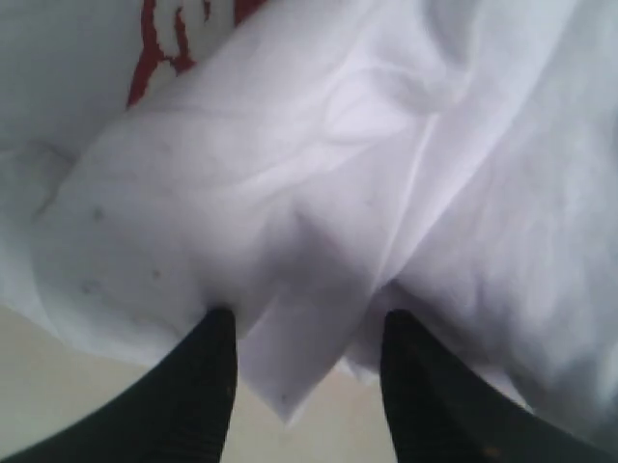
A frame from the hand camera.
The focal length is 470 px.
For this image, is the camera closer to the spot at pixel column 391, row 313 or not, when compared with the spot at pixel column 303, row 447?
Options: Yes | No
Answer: Yes
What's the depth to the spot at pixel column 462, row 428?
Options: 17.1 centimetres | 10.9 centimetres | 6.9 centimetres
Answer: 6.9 centimetres
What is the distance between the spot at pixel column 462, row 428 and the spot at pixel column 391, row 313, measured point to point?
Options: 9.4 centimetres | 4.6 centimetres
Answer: 4.6 centimetres
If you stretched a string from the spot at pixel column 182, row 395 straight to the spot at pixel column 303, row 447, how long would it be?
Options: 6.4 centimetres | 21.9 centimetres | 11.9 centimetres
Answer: 11.9 centimetres
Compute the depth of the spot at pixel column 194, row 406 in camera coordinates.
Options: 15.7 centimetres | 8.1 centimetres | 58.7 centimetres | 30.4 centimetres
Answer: 8.1 centimetres
